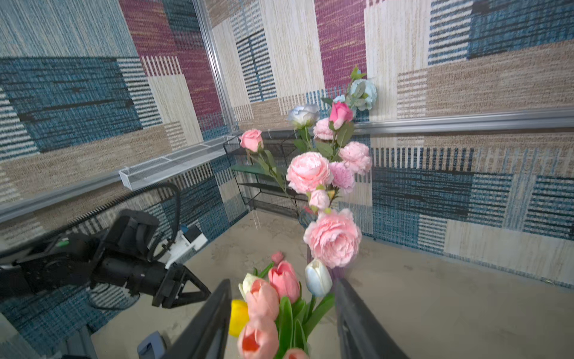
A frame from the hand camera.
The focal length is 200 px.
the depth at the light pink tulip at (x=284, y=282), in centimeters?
22.9 centimeters.
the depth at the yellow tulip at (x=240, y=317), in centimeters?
22.6 centimeters.
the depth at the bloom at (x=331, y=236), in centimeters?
25.6 centimeters.
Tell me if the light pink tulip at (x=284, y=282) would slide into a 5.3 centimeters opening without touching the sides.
Yep.
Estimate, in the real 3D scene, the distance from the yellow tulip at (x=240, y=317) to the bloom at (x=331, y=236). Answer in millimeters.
138 millimeters.
